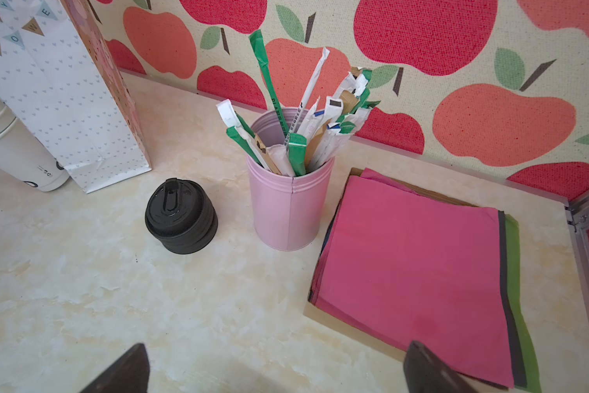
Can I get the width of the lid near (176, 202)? 3.0 in.
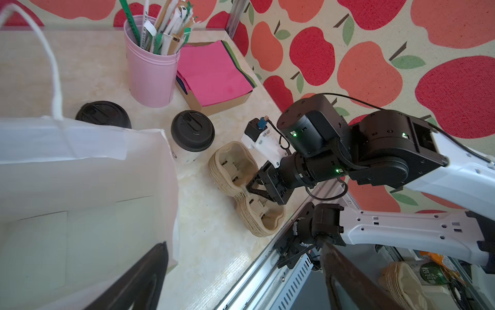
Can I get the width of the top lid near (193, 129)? 3.3 in.
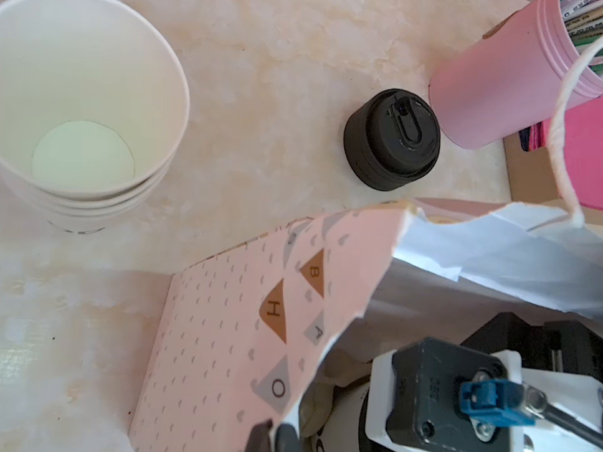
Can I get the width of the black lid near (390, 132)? 3.6 in.
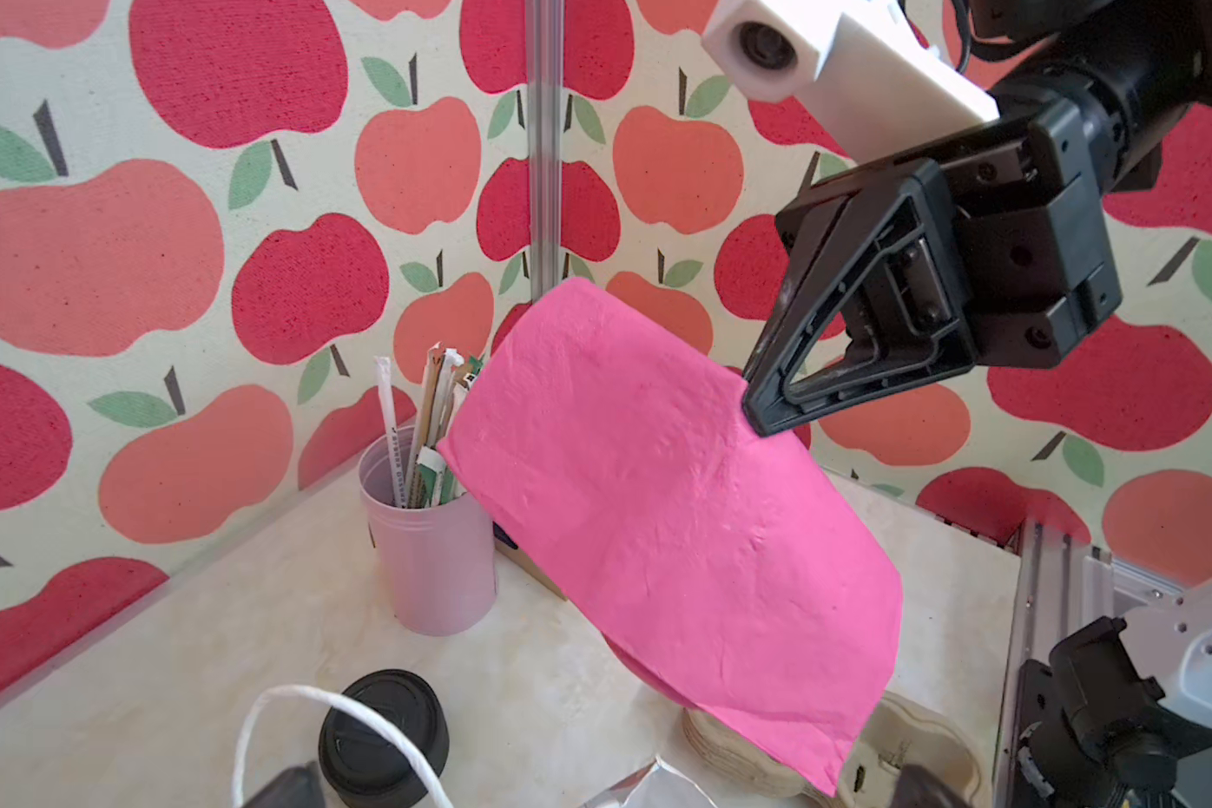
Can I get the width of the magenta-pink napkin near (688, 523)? 3.7 in.
